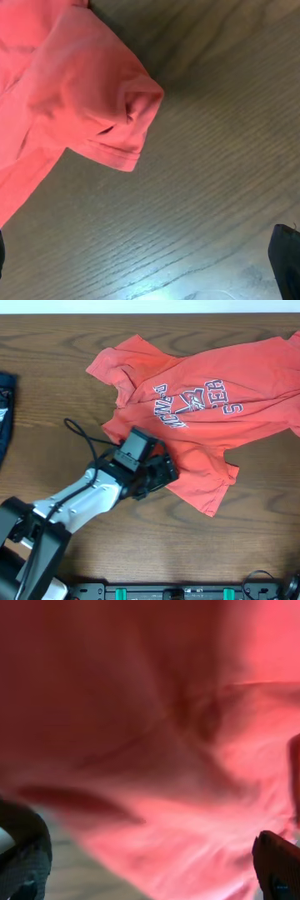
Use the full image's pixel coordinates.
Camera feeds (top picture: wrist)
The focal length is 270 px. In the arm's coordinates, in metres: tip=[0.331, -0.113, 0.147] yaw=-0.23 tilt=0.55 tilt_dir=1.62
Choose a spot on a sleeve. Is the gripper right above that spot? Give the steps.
Sleeve: pixel (112, 108)
Going straight down, the gripper lands at: (162, 202)
Gap right in the image ≈ -0.041 m
Gap up in the image ≈ 0.082 m
Image right, in the arm's axes = (cos(yaw), sin(yaw)) = (cos(-0.23), sin(-0.23)) = (0.974, -0.228)
Image up, in the arm's axes = (-sin(yaw), cos(yaw)) = (0.228, 0.974)
Move = gap right · image right + gap up · image up = -0.041 · (0.974, -0.228) + 0.082 · (0.228, 0.974) = (-0.021, 0.089) m
New position = tip + move = (0.331, -0.113) + (-0.021, 0.089) = (0.310, -0.024) m
Distance to move = √((-0.021)² + 0.089²) = 0.091 m
Lined up (within 0.02 m)? 0.091 ≥ 0.02, so no
